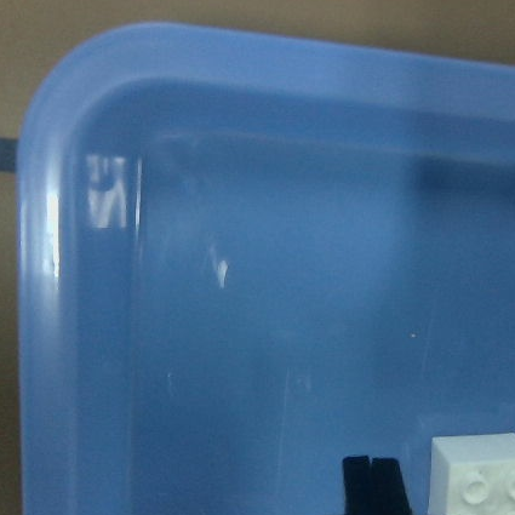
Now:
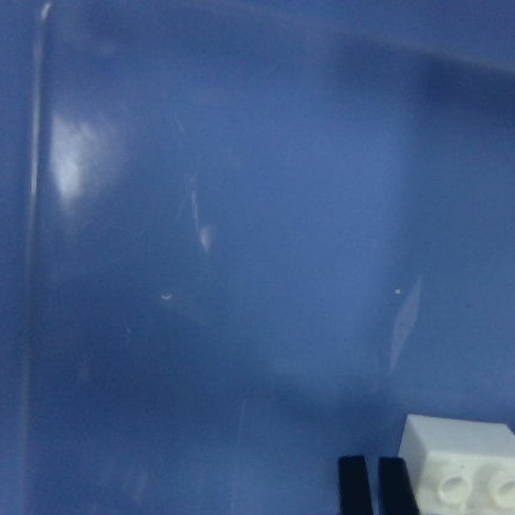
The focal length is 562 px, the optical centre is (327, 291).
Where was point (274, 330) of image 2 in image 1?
[318, 372]
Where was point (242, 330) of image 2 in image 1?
[294, 373]
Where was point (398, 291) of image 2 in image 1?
[413, 335]
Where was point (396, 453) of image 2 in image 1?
[425, 468]
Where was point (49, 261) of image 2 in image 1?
[143, 330]
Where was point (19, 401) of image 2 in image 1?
[122, 442]
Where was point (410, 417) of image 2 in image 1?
[434, 438]
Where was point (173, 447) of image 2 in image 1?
[243, 473]
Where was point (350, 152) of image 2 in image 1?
[369, 229]
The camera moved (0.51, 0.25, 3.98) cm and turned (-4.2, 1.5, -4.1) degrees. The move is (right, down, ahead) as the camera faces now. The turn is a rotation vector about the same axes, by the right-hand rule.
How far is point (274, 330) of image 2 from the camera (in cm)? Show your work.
In image 1: (318, 372)
Lens distortion: small
With the camera's turn undone = (318, 372) rotated by (4.2, -1.5, 4.1) degrees = (299, 329)
Disparity in x = 299 − 274 = 25 px
Pixels from centre = 299 − 327 = -28 px
Depth = (focal length × move right − pixels from centre × move ahead) ÷ disparity = (562 × 0.51 − (-28) × 3.98) ÷ 25 = (286.62 − (-111.44)) ÷ 25 = 398.06 ÷ 25 = 15.9 cm
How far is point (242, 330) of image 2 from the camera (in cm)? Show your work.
In image 1: (294, 373)
Lens distortion: small
With the camera's turn undone = (294, 373) rotated by (4.2, -1.5, 4.1) degrees = (275, 328)
Disparity in x = 275 − 242 = 33 px
Pixels from centre = 275 − 327 = -52 px
Depth = (focal length × move right − pixels from centre × move ahead) ÷ disparity = (562 × 0.51 − (-52) × 3.98) ÷ 33 = (286.62 − (-206.96)) ÷ 33 = 493.58 ÷ 33 = 15.0 cm
